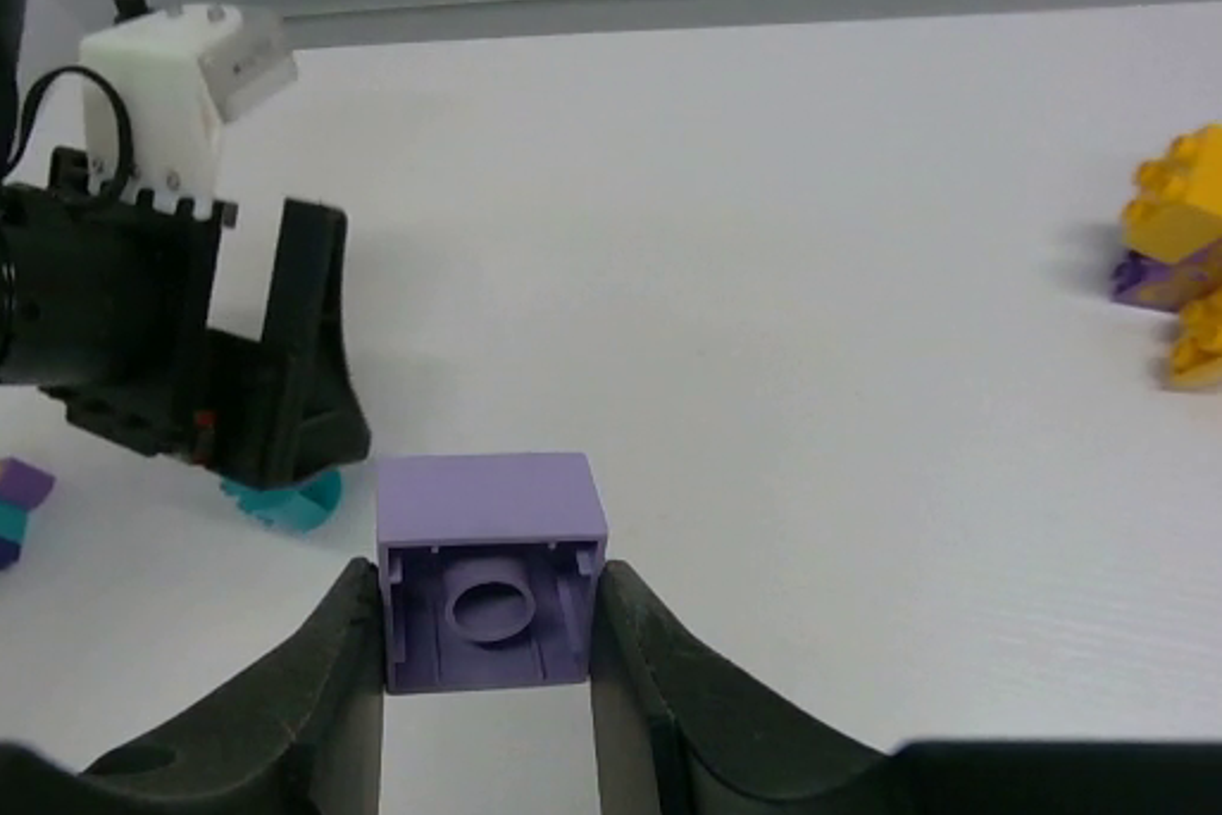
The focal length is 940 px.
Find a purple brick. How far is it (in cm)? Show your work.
Position in the image: (489, 542)
Endpoints: (488, 457), (498, 687)
Size in pixels = √((498 − 488)² + (687 − 457)²) = 230 px
True size ≈ 3.5 cm
Distance = focal length × true size ÷ size in pixels = 940 × 3.5 ÷ 230 = 14.3 cm
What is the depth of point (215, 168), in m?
0.300
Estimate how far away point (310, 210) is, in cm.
30.9
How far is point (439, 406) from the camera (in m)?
0.446
